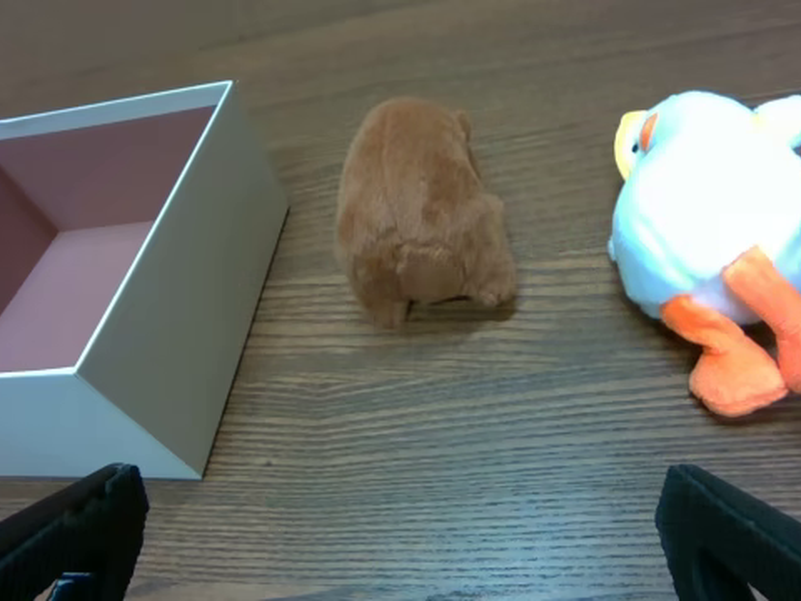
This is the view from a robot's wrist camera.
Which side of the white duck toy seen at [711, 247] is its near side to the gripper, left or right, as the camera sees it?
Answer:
left
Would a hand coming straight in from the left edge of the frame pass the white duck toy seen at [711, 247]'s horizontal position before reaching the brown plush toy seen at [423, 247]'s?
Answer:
no
